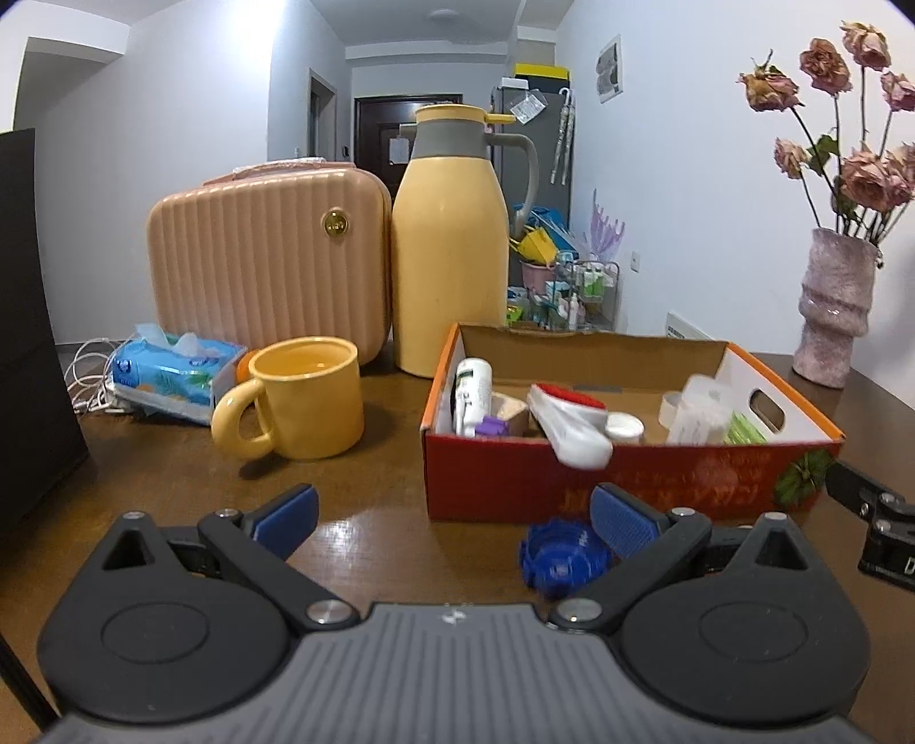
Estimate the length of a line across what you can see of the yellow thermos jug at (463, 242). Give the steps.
Actual size ≈ 13.2 cm
Endpoints: (392, 236), (508, 247)
Size in the image = √((508 − 392)² + (247 − 236)²) = 117 px
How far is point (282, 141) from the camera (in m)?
2.408
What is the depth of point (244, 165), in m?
2.209
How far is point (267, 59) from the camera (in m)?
1.926
